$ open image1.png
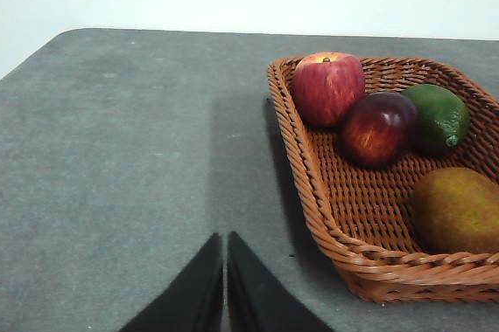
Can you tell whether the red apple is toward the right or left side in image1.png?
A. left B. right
B
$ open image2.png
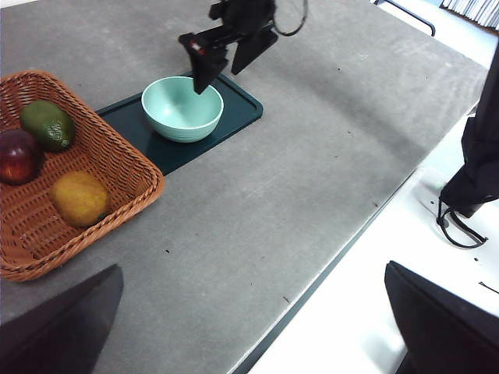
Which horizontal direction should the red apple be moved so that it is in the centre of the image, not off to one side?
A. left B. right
B
